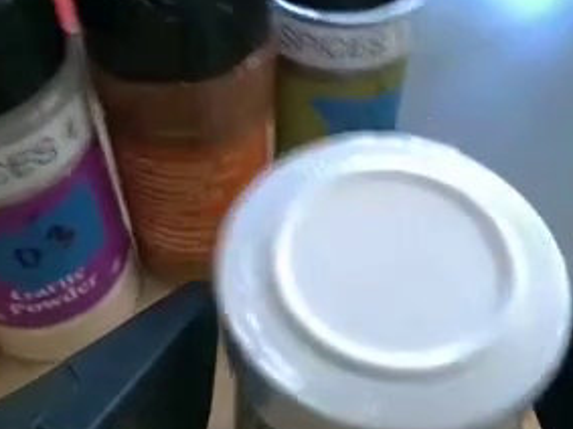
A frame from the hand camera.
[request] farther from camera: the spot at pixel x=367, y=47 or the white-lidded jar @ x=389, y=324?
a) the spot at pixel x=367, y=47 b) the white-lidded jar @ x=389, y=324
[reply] a) the spot at pixel x=367, y=47
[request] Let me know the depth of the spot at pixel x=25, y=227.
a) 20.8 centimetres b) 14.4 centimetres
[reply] b) 14.4 centimetres
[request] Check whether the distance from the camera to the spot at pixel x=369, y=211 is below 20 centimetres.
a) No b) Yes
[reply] b) Yes
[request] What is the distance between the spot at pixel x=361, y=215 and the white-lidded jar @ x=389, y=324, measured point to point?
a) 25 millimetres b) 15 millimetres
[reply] b) 15 millimetres
